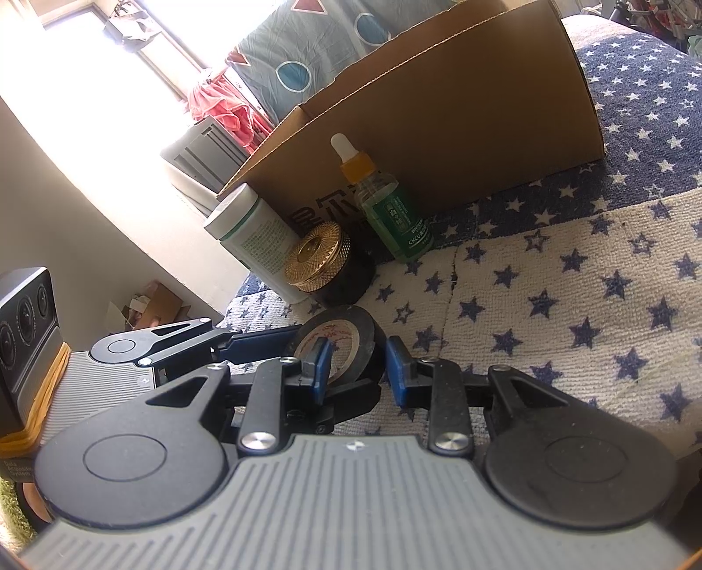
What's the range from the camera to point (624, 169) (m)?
Estimated at 0.153 metres.
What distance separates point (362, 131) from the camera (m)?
0.204 metres or so.
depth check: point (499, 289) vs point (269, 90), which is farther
Point (269, 90) is further.
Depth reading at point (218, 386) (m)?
The camera is 0.077 metres from point (218, 386).
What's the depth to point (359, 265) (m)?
0.249 metres, roughly.
